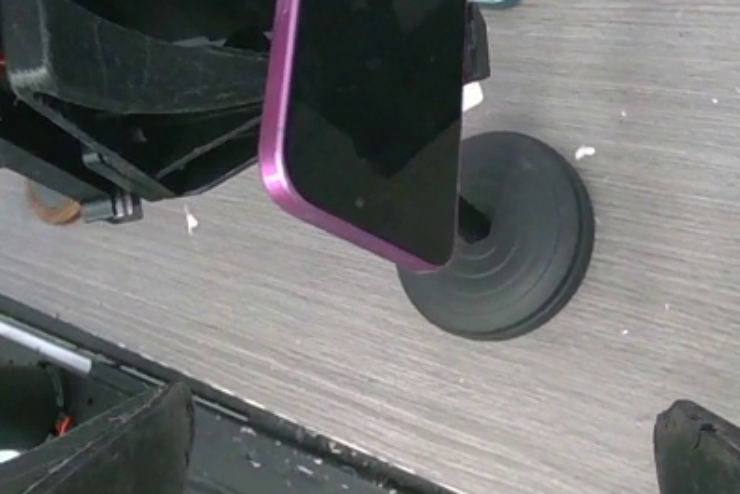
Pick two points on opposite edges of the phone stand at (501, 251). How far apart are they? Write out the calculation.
Actual span: about 10.9 cm
Edge pixels: (460, 336), (553, 149)
Span in pixels = sqrt((553 - 460)^2 + (336 - 149)^2) = 209 px
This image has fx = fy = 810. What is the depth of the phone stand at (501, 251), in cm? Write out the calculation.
Depth = focal length * actual span / span in pixels = 810 * 10.9 / 209 = 42.2 cm
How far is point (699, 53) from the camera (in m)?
0.395
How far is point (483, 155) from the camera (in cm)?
43.4
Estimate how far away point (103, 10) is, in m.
0.204
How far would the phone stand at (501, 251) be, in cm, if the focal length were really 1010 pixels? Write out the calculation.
Depth = focal length * actual span / span in pixels = 1010 * 10.9 / 209 = 52.7 cm
